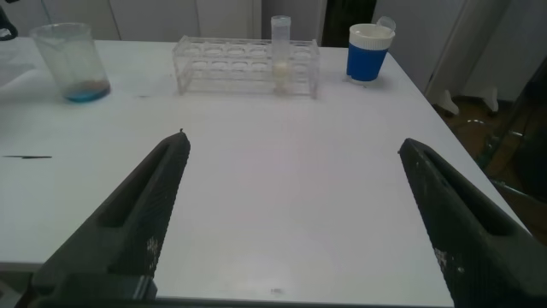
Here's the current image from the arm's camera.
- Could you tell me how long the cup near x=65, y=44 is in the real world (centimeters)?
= 12.2
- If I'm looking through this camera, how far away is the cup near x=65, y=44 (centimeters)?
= 39.4
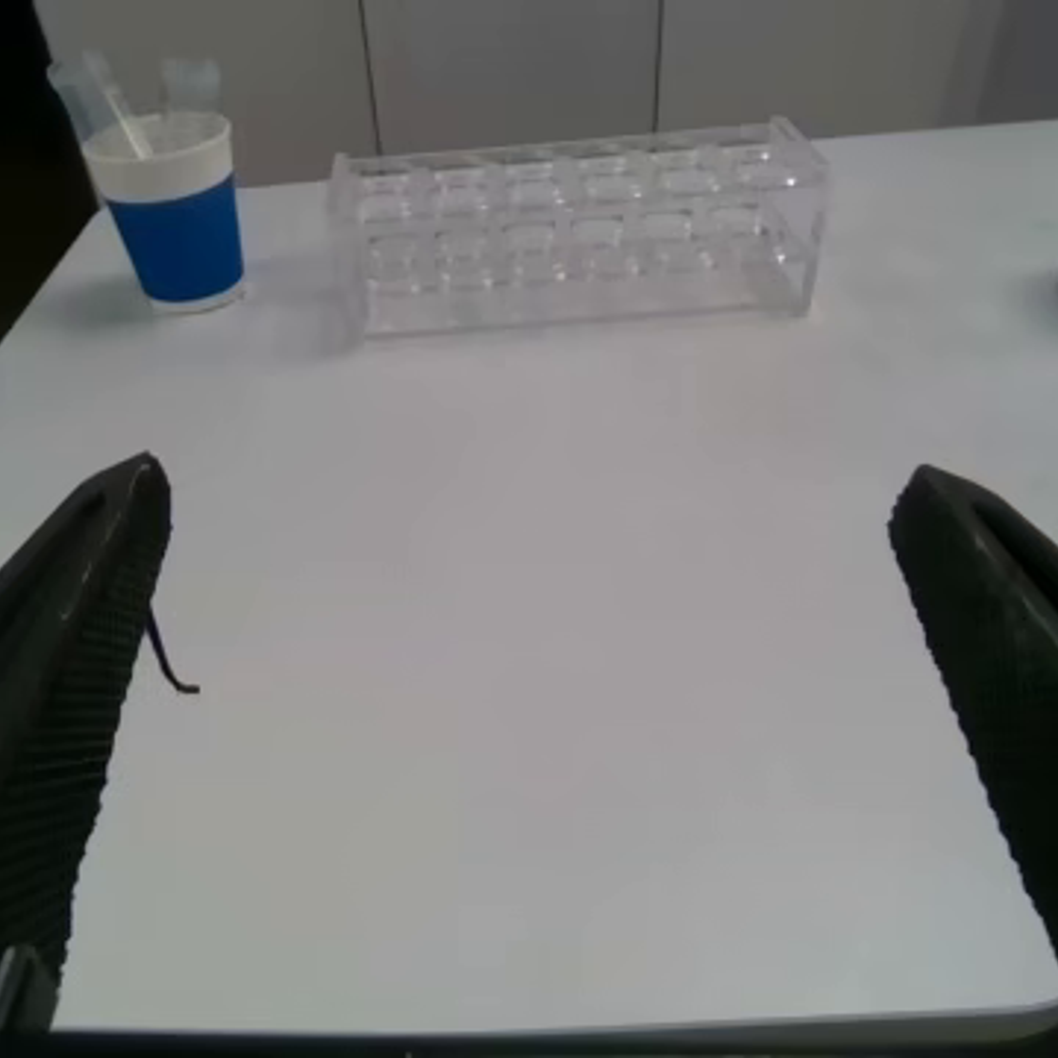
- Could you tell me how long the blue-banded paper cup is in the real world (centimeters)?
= 10.8
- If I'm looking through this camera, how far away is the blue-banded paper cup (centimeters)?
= 49.0
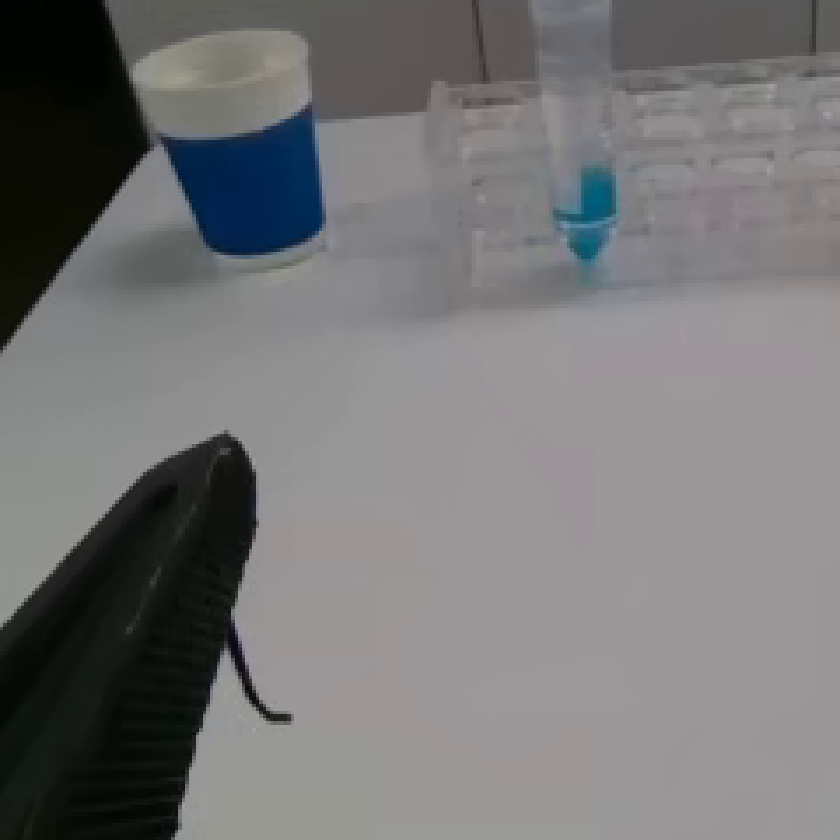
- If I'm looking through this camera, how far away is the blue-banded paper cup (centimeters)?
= 50.4
